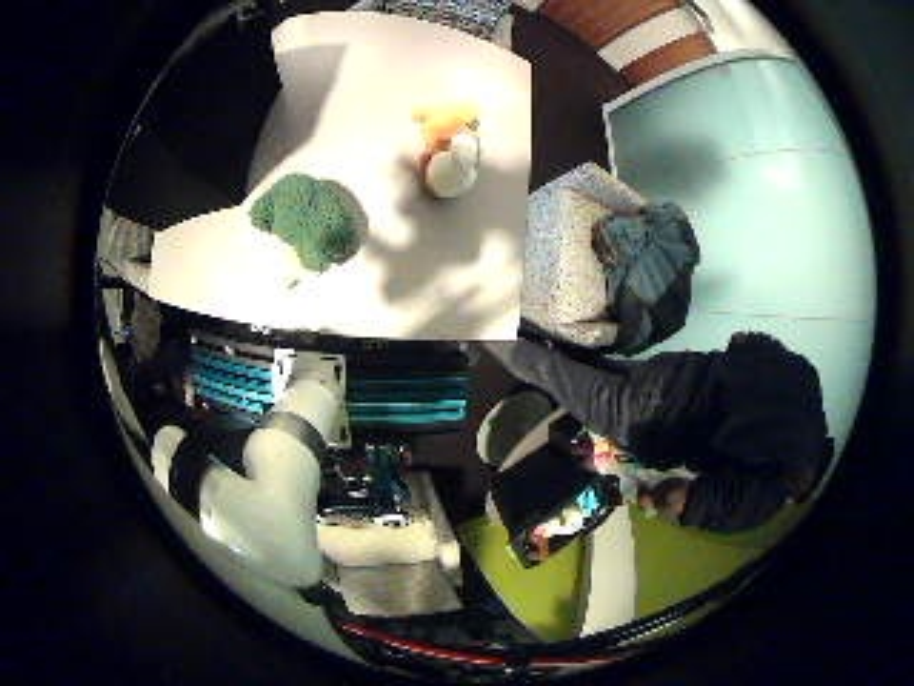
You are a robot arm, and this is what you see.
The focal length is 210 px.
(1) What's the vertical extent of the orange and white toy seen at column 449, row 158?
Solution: 9.7 centimetres
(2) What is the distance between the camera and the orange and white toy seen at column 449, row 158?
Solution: 26.8 centimetres
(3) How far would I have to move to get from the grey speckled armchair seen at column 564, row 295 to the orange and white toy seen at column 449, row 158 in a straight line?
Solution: 76.9 centimetres
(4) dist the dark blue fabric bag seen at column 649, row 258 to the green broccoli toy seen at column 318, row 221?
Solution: 130.5 centimetres
